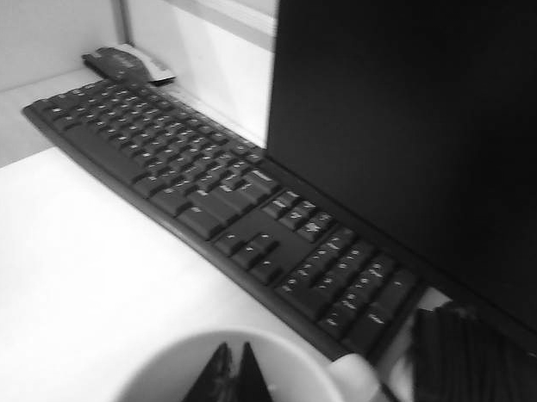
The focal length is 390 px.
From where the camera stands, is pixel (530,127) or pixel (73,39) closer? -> Pixel (530,127)
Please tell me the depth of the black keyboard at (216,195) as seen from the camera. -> 35.1 centimeters
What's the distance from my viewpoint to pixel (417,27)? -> 16.4 centimeters
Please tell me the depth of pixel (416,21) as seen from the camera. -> 16.3 centimeters
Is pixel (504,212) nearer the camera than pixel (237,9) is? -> Yes
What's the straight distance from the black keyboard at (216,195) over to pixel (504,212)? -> 23.2 centimeters
